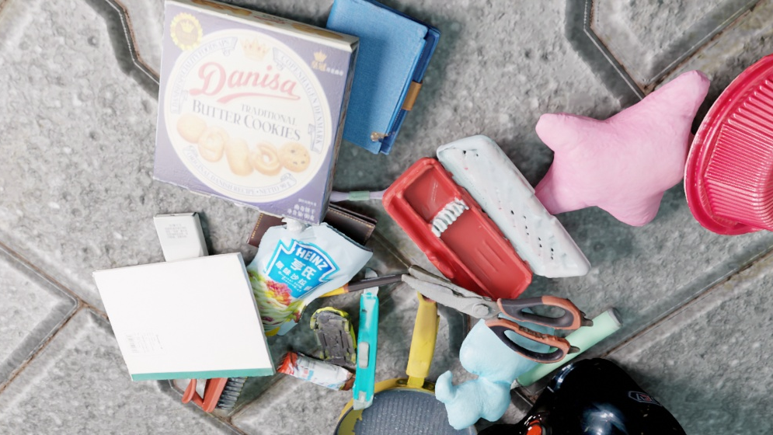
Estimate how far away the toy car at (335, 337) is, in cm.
86.6
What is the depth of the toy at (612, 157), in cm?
71.1
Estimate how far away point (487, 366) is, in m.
0.818
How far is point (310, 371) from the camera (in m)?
0.900
